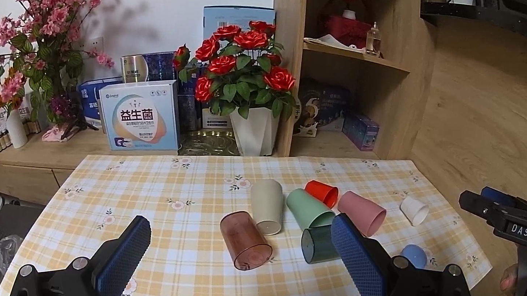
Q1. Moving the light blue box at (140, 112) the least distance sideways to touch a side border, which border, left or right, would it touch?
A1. left

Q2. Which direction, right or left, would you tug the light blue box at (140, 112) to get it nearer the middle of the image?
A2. right

